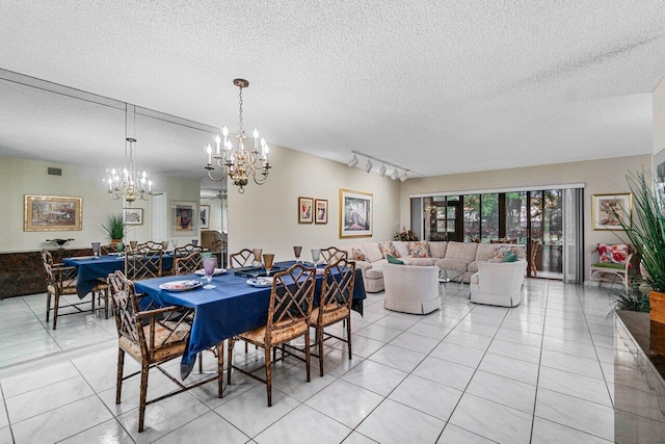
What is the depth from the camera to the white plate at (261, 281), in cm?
249.4
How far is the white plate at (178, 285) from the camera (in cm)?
228.1
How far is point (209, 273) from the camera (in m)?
2.484
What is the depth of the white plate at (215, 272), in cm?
293.2
